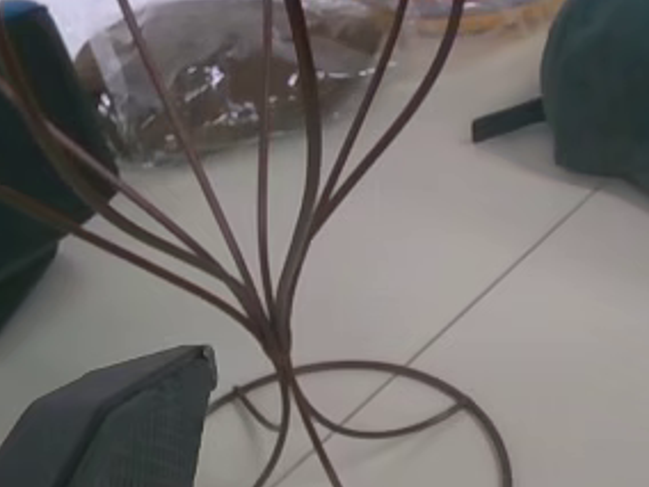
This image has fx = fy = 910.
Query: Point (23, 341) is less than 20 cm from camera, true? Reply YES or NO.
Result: NO.
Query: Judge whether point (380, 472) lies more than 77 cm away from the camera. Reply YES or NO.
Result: NO.
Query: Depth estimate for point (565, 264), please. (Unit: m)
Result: 0.455 m.
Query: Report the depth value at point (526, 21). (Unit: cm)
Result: 71.0 cm.
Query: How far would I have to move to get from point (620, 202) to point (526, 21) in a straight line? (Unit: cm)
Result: 26.4 cm.
